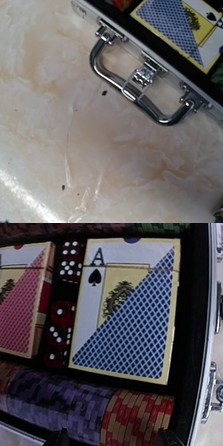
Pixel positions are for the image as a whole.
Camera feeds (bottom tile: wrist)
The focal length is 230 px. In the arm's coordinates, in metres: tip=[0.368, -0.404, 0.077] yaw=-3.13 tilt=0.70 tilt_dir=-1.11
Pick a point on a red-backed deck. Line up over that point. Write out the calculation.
Red-backed deck: pixel (14, 303)
Where the gripper would land: (125, 428)
Error right in the image ≈ -0.092 m
Error up in the image ≈ 0.082 m
Image right, in the arm's axes = (cos(yaw), sin(yaw)) = (cos(-3.13), sin(-3.13)) = (-1.000, -0.012)
Image up, in the arm's axes = (-sin(yaw), cos(yaw)) = (0.012, -1.000)
Move = error right × image right + error up × image up = -0.092 × (-1.000, -0.012) + 0.082 × (0.012, -1.000) = (0.093, -0.081) m
New position = tip + move = (0.368, -0.404) + (0.093, -0.081) = (0.461, -0.485) m
Length of the move = √(0.093² + (-0.081)²) = 0.123 m
Lined up already (within 0.02 m)? 0.123 ≥ 0.02, so no
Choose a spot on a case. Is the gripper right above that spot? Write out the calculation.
Case: pixel (194, 267)
Where the gripper would land: (125, 428)
Error right in the image ≈ 0.041 m
Error up in the image ≈ 0.088 m
Image right, in the arm's axes = (cos(yaw), sin(yaw)) = (cos(-3.13), sin(-3.13)) = (-1.000, -0.012)
Image up, in the arm's axes = (-sin(yaw), cos(yaw)) = (0.012, -1.000)
Move = error right × image right + error up × image up = 0.041 × (-1.000, -0.012) + 0.088 × (0.012, -1.000) = (-0.040, -0.088) m
New position = tip + move = (0.368, -0.404) + (-0.040, -0.088) = (0.328, -0.492) m
Length of the move = √((-0.040)² + (-0.088)²) = 0.097 m
Lined up (within 0.02 m)? 0.097 ≥ 0.02, so no
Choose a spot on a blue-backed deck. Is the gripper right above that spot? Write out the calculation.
Blue-backed deck: pixel (124, 317)
Where the gripper would land: (125, 428)
Error right in the image ≈ -0.004 m
Error up in the image ≈ 0.063 m
Image right, in the arm's axes = (cos(yaw), sin(yaw)) = (cos(-3.13), sin(-3.13)) = (-1.000, -0.012)
Image up, in the arm's axes = (-sin(yaw), cos(yaw)) = (0.012, -1.000)
Move = error right × image right + error up × image up = -0.004 × (-1.000, -0.012) + 0.063 × (0.012, -1.000) = (0.005, -0.063) m
New position = tip + move = (0.368, -0.404) + (0.005, -0.063) = (0.373, -0.467) m
Length of the move = √(0.005² + (-0.063)²) = 0.063 m
Lined up (within 0.02 m)? 0.063 ≥ 0.02, so no
